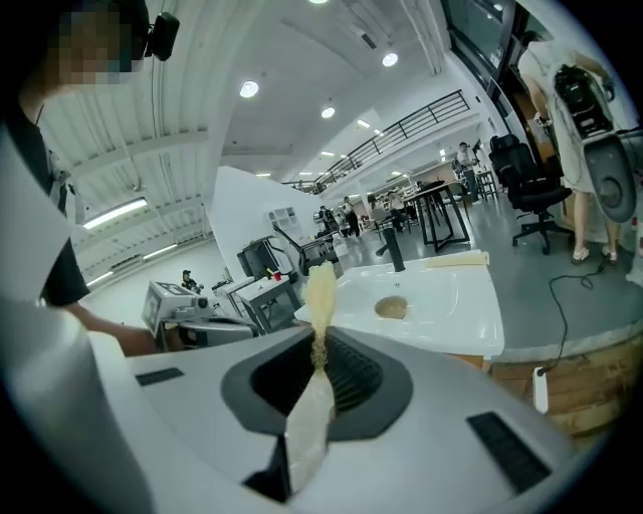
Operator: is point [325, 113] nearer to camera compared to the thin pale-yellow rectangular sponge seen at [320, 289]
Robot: no
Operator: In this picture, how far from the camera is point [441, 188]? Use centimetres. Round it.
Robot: About 141 cm.
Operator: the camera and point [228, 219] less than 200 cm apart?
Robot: no
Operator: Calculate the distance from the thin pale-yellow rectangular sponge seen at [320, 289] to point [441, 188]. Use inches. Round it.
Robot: It comes to 80 in.
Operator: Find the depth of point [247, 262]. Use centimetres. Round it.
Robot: About 293 cm from the camera.
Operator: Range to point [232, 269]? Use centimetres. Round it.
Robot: It's 282 cm away.
